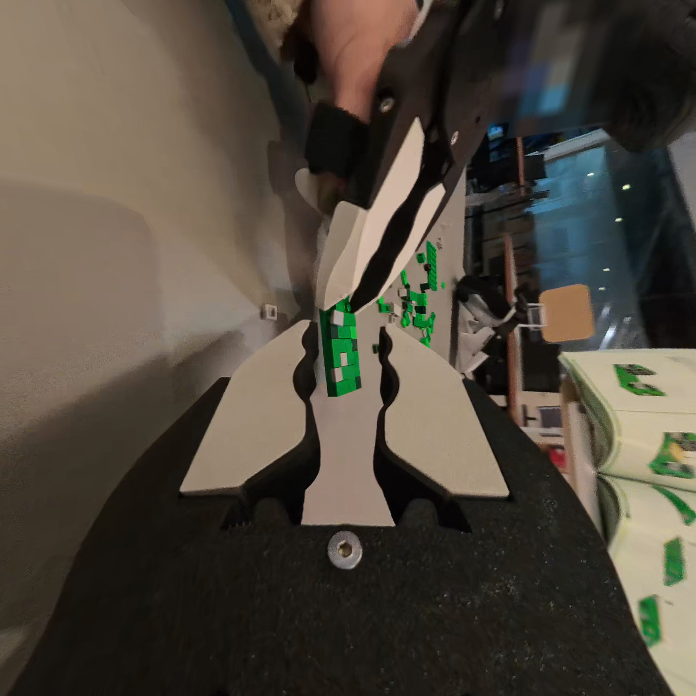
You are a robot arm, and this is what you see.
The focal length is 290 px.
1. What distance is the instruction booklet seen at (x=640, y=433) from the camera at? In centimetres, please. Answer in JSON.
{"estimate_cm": 31.7}
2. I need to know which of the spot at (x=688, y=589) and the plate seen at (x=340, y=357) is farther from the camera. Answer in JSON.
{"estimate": "spot at (x=688, y=589)"}
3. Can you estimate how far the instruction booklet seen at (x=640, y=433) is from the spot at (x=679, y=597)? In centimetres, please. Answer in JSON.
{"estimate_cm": 15.2}
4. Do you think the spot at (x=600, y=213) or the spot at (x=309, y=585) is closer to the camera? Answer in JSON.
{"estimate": "spot at (x=309, y=585)"}
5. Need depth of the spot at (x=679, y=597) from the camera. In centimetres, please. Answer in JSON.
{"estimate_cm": 28.1}
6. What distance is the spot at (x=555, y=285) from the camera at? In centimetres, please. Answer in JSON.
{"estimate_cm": 404.2}
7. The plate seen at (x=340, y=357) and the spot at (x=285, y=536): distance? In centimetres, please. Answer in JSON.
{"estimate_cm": 11.9}
